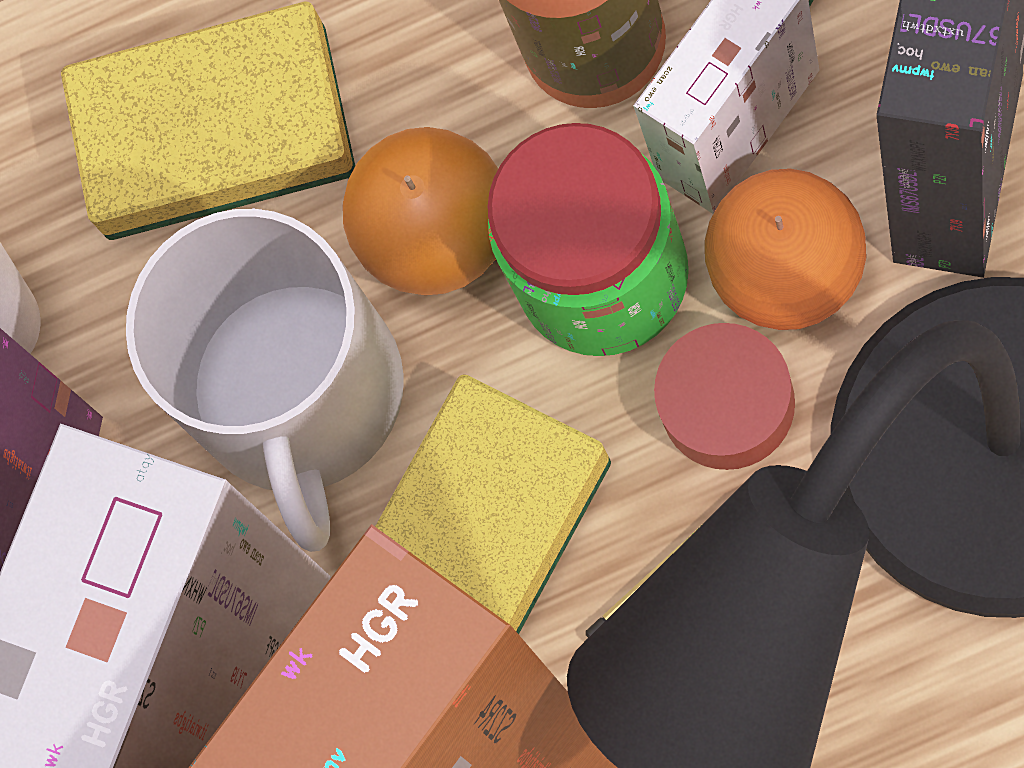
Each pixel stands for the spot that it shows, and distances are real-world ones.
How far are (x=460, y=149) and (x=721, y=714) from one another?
0.34 metres

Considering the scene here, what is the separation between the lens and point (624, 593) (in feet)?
3.87

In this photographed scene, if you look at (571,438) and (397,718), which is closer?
(397,718)

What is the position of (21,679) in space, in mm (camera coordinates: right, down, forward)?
(-149, 90, 925)

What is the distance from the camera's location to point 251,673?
1.02m

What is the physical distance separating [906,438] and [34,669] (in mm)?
383

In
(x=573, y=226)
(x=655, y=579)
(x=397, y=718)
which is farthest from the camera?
(x=573, y=226)

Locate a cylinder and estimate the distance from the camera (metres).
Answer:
(725, 396), 1.168 metres

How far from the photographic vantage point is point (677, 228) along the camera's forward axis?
45.87 inches

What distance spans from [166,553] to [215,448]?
0.23 metres

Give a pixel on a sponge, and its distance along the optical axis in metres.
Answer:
(207, 121), 1.228 metres

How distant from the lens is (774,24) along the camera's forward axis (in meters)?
1.14

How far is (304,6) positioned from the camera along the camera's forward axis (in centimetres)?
123.4

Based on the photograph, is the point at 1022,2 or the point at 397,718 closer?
the point at 397,718

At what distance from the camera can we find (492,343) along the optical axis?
3.981 feet

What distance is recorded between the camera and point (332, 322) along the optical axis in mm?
1222

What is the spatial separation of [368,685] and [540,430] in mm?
311

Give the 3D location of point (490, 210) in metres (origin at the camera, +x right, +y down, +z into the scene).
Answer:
(-0.008, -0.064, 1.128)

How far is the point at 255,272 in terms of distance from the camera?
120.3 cm
